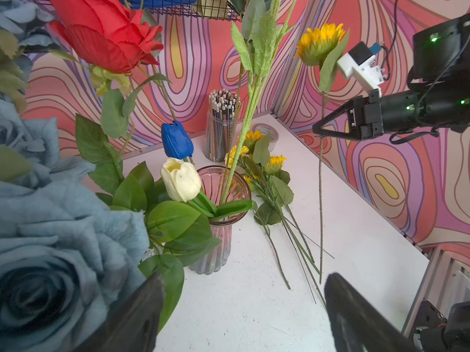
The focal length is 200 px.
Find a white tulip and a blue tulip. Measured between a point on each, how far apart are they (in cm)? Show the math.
White tulip: at (180, 182), depth ≈ 18.0 cm
Blue tulip: at (177, 141), depth ≈ 22.6 cm
Difference in the image plane ≈ 4.5 cm
Depth difference = 22.6 - 18.0 = 4.6 cm
Straight-line distance = √(difference in the image plane² + depth difference²) = √(4.5² + 4.6²) = 6.4 cm
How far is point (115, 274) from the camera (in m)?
0.097
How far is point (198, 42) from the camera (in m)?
0.525
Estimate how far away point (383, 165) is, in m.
0.659
